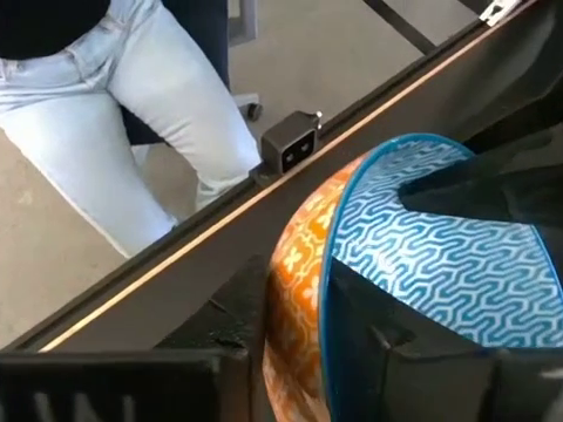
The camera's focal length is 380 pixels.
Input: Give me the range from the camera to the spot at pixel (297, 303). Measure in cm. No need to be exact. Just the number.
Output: 9
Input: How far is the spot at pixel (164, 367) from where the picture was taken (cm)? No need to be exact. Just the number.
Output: 3
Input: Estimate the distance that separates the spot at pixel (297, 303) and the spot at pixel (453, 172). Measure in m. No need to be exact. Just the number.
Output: 0.08
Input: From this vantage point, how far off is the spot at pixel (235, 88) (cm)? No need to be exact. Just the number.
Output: 136
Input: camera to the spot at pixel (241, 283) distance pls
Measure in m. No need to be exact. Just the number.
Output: 0.08
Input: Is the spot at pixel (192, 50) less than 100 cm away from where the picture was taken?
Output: yes
